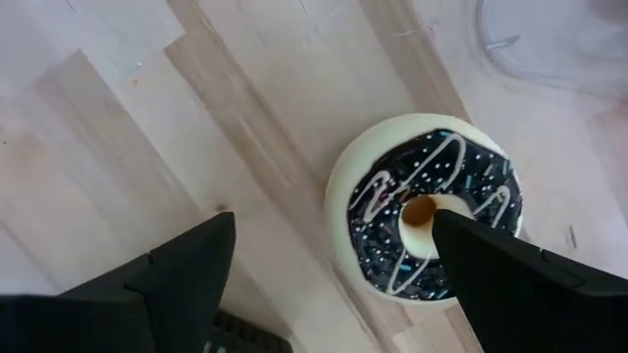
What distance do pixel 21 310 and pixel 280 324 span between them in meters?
0.15

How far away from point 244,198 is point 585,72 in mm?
163

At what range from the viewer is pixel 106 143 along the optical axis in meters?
0.15

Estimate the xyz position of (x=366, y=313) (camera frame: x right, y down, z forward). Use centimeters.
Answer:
(2.8, 7.4, 16.8)

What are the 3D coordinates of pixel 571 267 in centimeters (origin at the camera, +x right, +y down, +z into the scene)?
(5.5, 2.0, 6.7)

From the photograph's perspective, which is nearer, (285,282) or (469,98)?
(469,98)

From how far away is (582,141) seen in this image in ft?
0.48

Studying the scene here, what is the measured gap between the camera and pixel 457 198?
12.4 centimetres

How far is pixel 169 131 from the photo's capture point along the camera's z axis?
14.7 centimetres

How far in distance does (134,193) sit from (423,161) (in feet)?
0.44

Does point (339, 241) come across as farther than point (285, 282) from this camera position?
No

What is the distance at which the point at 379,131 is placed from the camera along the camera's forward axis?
128 mm

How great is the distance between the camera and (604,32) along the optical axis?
135 millimetres

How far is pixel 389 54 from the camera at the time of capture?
13.8 centimetres

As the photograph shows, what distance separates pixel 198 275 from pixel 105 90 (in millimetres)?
111

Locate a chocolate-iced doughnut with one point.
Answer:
(426, 221)

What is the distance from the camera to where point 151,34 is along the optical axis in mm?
137
